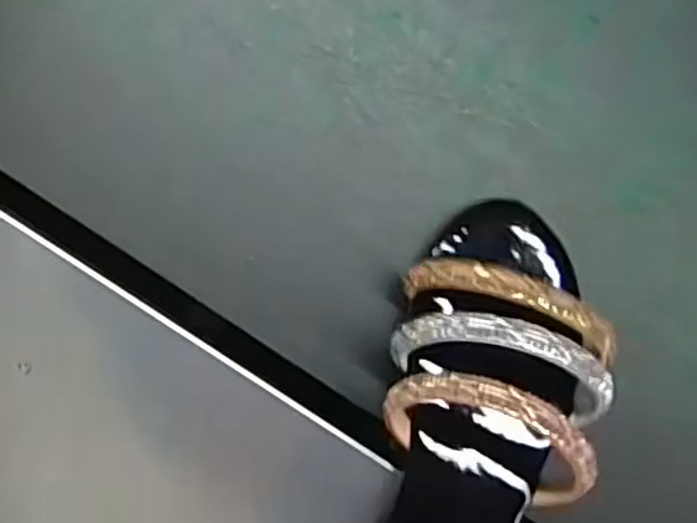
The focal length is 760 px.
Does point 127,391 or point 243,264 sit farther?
point 127,391

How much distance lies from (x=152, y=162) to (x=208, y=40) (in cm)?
6.8

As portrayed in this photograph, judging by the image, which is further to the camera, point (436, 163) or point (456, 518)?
point (436, 163)

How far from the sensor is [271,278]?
1.312 feet

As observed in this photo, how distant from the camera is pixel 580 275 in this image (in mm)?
415

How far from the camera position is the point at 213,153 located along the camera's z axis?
0.397 m

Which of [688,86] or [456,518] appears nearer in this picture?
[456,518]

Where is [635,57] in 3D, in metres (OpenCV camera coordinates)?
(0.146, -0.104, 0.429)

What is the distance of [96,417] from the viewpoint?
1.542ft

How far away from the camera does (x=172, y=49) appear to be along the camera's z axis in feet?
1.273

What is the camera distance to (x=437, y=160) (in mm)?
408

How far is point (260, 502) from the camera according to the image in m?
0.495

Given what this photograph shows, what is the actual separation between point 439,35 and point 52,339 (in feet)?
0.936

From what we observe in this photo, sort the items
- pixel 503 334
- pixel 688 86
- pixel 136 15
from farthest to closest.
pixel 688 86, pixel 136 15, pixel 503 334

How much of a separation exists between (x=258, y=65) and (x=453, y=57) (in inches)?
3.97

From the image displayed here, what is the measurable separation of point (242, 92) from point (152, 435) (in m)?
0.230

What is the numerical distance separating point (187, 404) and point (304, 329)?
14.1 cm

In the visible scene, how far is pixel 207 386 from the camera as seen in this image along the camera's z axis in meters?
0.499

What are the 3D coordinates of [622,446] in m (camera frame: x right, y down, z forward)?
(0.160, 0.111, 0.471)

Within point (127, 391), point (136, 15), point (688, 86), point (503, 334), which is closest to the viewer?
point (503, 334)

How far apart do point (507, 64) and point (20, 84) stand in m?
0.247

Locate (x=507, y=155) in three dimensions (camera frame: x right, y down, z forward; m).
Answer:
(0.080, -0.054, 0.415)

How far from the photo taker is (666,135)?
1.407 ft
